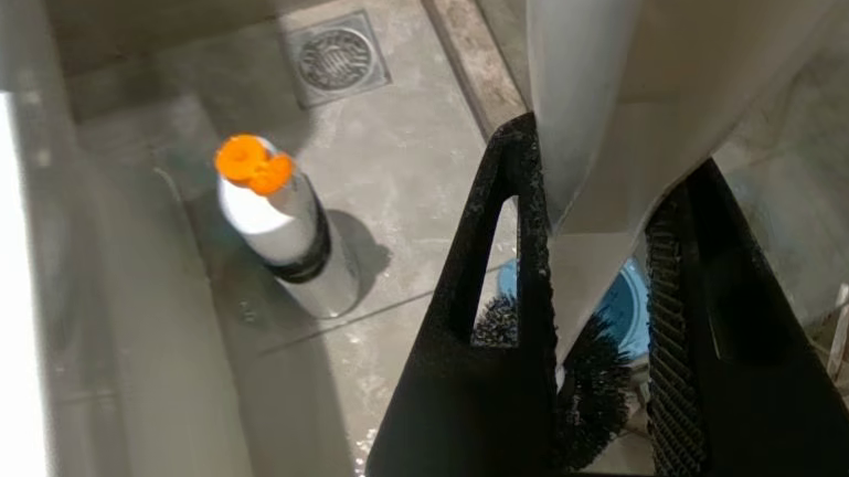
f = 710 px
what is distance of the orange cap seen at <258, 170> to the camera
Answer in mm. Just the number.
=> 440
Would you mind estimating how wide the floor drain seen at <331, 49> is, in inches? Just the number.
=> 3.7
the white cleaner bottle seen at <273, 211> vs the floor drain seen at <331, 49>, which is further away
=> floor drain
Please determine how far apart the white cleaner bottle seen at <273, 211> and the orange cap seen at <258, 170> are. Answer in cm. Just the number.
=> 3.6
